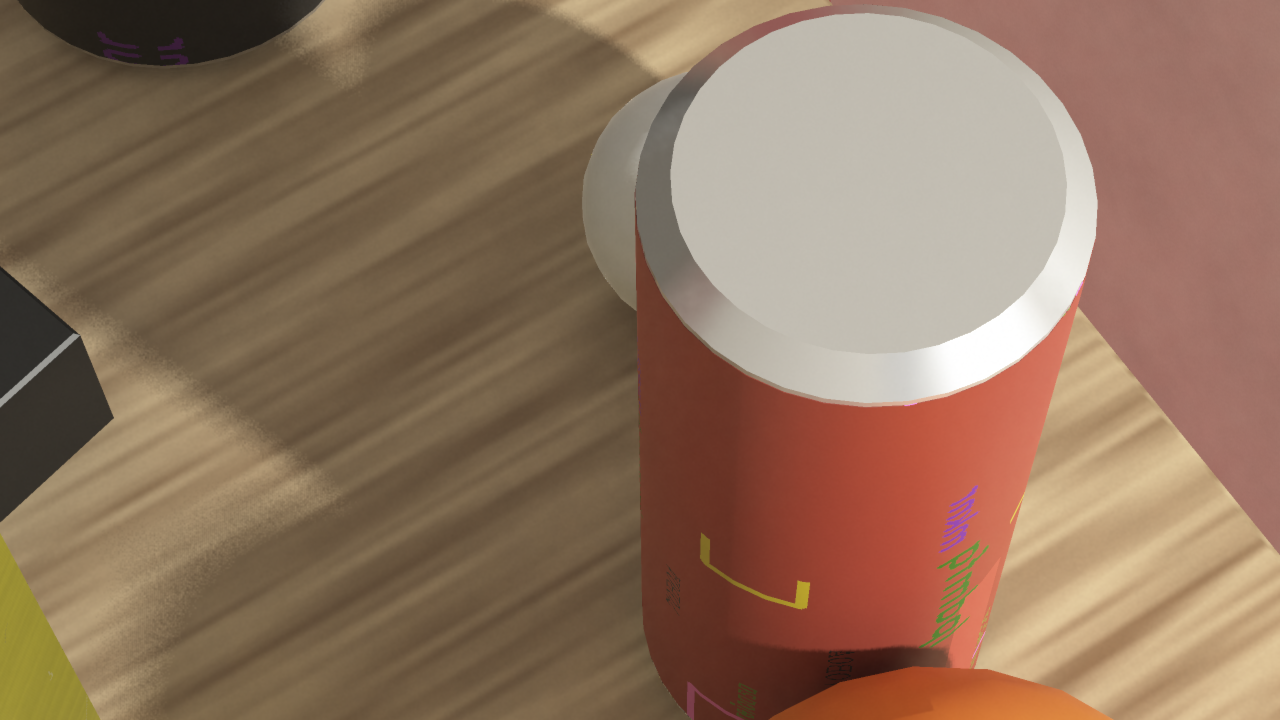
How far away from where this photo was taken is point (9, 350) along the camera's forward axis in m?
0.419

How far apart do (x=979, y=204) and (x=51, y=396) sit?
0.175 meters

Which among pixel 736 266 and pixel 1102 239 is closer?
pixel 736 266

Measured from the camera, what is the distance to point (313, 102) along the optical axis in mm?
475

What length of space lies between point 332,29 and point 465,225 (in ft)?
0.153

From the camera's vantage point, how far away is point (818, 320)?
303 mm

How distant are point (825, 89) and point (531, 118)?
16.2 cm

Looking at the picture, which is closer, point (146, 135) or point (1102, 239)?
point (146, 135)

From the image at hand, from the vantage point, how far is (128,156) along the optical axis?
18.52 inches

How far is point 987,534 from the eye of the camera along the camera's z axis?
35.4 centimetres

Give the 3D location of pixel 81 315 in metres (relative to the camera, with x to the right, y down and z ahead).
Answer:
(-0.093, -0.007, 0.456)

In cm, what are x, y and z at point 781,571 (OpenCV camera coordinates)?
(1.8, 2.7, 34.9)

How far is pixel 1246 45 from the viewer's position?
87.1cm

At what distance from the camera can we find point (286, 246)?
1.516 feet

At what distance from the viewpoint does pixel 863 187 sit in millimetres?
311

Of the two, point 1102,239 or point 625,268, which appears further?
point 1102,239

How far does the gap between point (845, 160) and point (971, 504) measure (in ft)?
0.167

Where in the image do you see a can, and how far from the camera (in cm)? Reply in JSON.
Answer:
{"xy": [844, 347], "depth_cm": 30.2}
